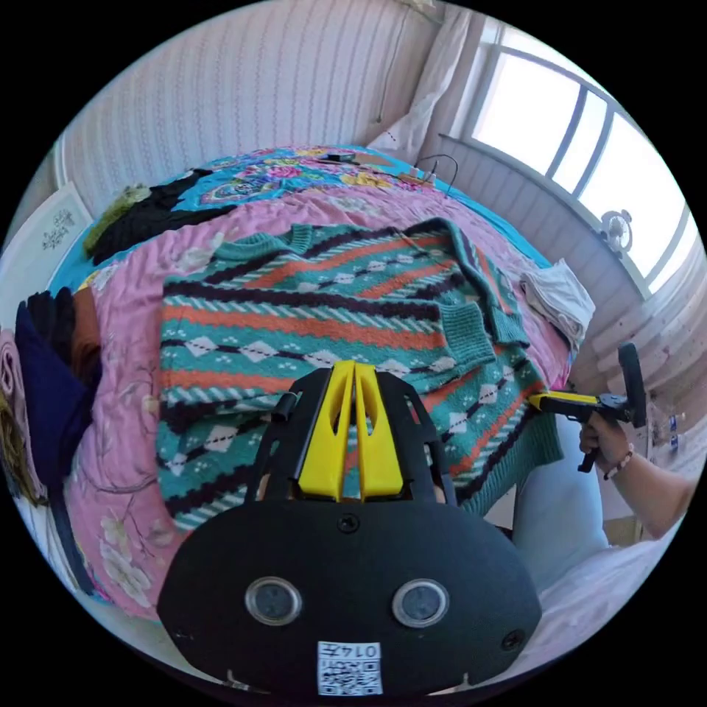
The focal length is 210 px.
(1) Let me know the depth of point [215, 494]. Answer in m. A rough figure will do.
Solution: 0.18m
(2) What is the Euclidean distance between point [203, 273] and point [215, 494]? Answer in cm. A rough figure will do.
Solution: 39cm
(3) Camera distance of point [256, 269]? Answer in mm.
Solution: 342mm
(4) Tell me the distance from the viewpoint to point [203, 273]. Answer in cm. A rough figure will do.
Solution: 33cm
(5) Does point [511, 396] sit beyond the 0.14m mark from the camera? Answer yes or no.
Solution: yes
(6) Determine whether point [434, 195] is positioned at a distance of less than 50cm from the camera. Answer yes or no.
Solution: no
